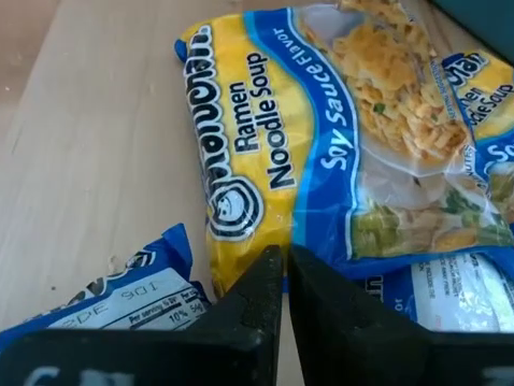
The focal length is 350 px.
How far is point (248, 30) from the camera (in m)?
0.153
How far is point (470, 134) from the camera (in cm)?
13.3
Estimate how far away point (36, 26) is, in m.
0.165
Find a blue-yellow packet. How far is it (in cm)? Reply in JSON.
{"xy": [333, 134], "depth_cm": 12.4}
